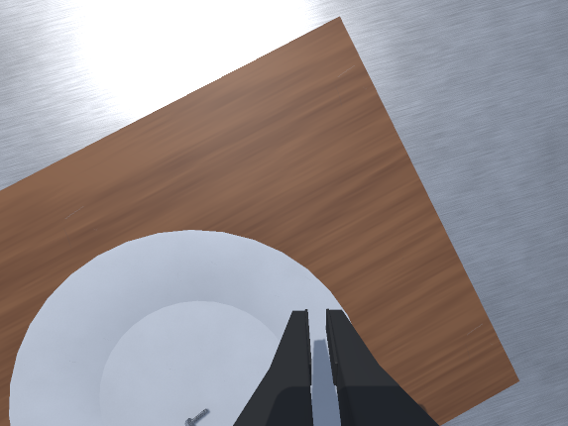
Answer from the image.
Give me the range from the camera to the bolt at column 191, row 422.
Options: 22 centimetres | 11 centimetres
22 centimetres
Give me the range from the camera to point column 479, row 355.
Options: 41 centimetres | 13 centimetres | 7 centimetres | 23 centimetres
23 centimetres
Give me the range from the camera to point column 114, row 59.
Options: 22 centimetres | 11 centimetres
22 centimetres
